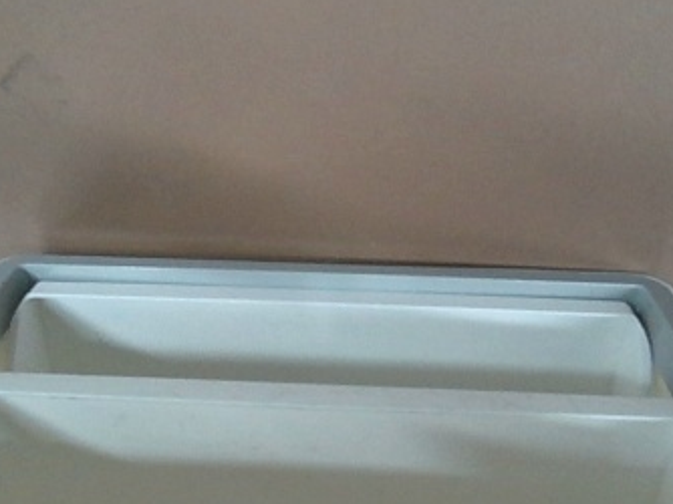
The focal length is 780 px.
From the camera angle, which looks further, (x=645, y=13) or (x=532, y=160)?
(x=532, y=160)

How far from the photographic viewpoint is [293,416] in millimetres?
259

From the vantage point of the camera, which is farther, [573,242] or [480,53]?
[573,242]

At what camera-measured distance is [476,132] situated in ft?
1.01

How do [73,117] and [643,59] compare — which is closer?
[643,59]

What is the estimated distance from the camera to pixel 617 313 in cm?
31.1

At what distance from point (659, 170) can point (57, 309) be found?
24.9 centimetres

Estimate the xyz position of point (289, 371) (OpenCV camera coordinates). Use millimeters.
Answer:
(-20, 51, 331)

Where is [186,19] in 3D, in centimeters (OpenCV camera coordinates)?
(-5.6, -8.6, 29.6)

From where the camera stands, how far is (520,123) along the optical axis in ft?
1.00

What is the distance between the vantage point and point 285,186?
1.061 ft

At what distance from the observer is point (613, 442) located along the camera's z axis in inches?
10.01

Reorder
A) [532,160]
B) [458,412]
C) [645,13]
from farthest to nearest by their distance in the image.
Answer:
1. [532,160]
2. [645,13]
3. [458,412]

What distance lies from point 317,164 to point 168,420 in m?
0.12

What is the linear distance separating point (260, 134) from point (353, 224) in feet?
0.17

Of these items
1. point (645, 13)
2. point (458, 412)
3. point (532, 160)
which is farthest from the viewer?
point (532, 160)

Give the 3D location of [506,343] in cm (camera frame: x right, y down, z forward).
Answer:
(7.0, 3.8, 31.9)

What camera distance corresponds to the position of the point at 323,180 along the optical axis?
1.055ft

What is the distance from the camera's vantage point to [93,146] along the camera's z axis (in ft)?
1.05

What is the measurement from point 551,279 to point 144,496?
181 mm

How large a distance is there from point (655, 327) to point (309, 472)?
0.486 feet

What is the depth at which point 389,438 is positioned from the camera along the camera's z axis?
26.0 centimetres
